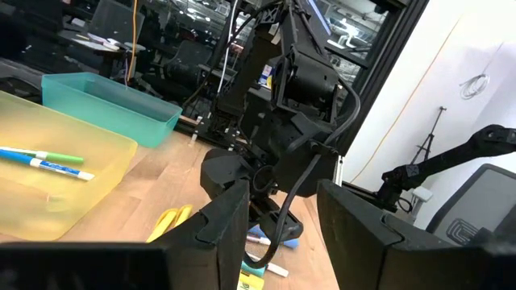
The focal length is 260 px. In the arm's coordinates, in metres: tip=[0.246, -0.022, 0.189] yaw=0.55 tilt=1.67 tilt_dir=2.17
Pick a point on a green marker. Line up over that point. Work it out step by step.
Green marker: pixel (54, 157)
Spot straight below the gripper: below the picture
Error right in the picture: about -0.266 m
Error up in the picture: about 0.266 m
Picture right, in the arm's axes = (cos(yaw), sin(yaw)) = (cos(0.55), sin(0.55)) = (0.853, 0.523)
Picture up, in the arm's axes = (-sin(yaw), cos(yaw)) = (-0.523, 0.853)
Move = error right * picture right + error up * picture up = -0.266 * (0.853, 0.523) + 0.266 * (-0.523, 0.853) = (-0.366, 0.088) m
New position = tip + move = (0.246, -0.022) + (-0.366, 0.088) = (-0.120, 0.066) m
Distance to move = sqrt((-0.366)^2 + 0.088^2) = 0.376 m
Lined up to begin with (within 0.02 m)? 0.376 >= 0.02, so no
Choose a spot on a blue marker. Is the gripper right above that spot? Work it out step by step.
Blue marker: pixel (13, 156)
Spot straight below the gripper: below the picture
Error right in the picture: about -0.295 m
Error up in the picture: about 0.232 m
Picture right, in the arm's axes = (cos(yaw), sin(yaw)) = (cos(0.55), sin(0.55)) = (0.853, 0.523)
Picture up, in the arm's axes = (-sin(yaw), cos(yaw)) = (-0.523, 0.853)
Move = error right * picture right + error up * picture up = -0.295 * (0.853, 0.523) + 0.232 * (-0.523, 0.853) = (-0.373, 0.044) m
New position = tip + move = (0.246, -0.022) + (-0.373, 0.044) = (-0.127, 0.022) m
Distance to move = sqrt((-0.373)^2 + 0.044^2) = 0.376 m
Lined up (within 0.02 m)? 0.376 >= 0.02, so no
